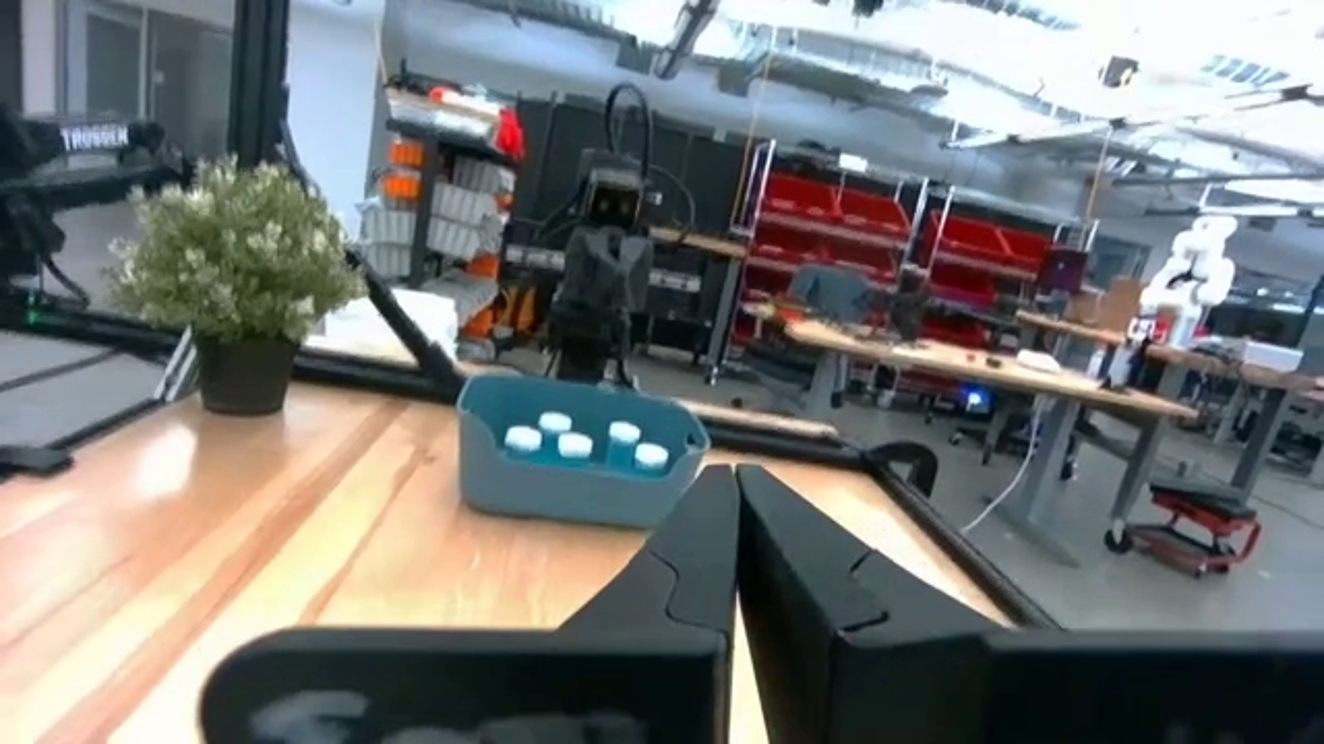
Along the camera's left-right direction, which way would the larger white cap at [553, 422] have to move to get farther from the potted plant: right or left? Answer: right
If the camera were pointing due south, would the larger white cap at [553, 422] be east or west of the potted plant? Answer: west
